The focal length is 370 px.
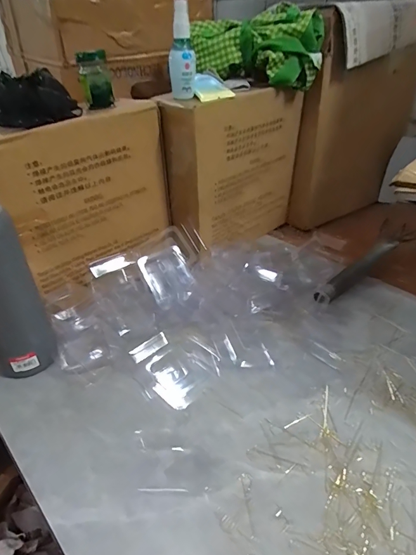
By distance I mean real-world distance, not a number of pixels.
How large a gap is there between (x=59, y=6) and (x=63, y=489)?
74.4 cm

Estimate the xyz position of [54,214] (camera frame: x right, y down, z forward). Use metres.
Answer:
(-0.216, -0.086, 0.527)

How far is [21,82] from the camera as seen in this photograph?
0.490 m

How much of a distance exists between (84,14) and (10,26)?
0.386m

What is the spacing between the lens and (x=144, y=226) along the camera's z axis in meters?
0.651

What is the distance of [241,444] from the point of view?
1.308 feet

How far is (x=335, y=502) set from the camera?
0.344 metres

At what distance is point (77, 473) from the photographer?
0.373 m

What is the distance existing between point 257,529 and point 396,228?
2.127 ft

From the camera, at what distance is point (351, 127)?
2.670 feet

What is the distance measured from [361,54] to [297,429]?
0.657 metres

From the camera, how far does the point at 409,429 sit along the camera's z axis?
0.414 meters

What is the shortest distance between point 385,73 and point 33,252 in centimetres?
76.2

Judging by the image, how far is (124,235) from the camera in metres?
0.628

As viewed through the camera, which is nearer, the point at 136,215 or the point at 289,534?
the point at 289,534

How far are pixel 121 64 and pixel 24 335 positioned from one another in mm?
537

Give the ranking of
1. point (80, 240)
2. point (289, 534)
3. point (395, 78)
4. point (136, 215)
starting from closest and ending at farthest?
point (289, 534) < point (80, 240) < point (136, 215) < point (395, 78)

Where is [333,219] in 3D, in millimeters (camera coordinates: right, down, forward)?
(289, -128, 895)

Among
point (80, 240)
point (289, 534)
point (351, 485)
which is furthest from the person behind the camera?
point (80, 240)

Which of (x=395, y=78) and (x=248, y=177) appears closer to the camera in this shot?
(x=248, y=177)

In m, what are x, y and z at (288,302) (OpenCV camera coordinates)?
(0.126, 0.042, 0.593)

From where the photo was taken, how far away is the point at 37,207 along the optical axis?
50.2cm
